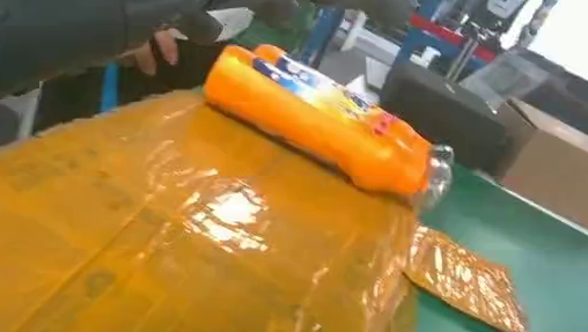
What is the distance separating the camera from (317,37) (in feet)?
10.276

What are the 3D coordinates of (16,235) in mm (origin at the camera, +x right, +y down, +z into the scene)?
(-163, 41, 293)

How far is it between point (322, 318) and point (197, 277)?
94mm

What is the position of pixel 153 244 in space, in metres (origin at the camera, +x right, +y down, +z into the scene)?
(-0.096, 0.053, 0.342)

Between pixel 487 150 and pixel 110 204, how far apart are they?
2.348 feet

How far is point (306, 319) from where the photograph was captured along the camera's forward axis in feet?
1.142

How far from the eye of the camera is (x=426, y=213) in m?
0.629

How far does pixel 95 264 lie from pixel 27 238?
42 mm

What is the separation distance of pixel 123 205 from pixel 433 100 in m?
0.652

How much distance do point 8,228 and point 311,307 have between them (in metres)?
0.205

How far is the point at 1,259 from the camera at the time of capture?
0.274 meters

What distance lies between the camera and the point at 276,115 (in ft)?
1.852

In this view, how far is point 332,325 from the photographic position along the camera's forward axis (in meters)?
0.357

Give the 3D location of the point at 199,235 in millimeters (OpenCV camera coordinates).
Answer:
(-70, 51, 374)

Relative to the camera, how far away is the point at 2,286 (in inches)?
10.22

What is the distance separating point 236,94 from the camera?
22.37 inches

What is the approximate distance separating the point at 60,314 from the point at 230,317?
0.100 m

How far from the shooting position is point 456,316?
45.0cm
